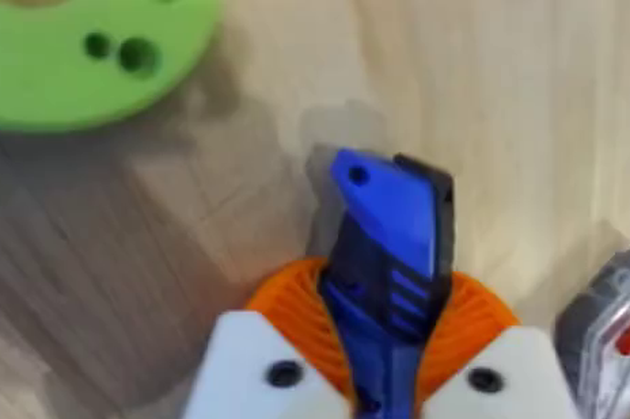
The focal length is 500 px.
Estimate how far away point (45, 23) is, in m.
0.095
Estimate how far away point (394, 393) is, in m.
0.174
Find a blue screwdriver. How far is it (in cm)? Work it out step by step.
Location: (387, 251)
Opposite edges: (320, 282), (449, 293)
Apparent size = sqrt((449 - 320)^2 + (293 - 282)^2) = 129 px
Actual size ≈ 4.7 cm
Distance = focal length * actual size / apparent size = 500 * 4.7 / 129 = 18.2 cm
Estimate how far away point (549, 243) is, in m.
0.338
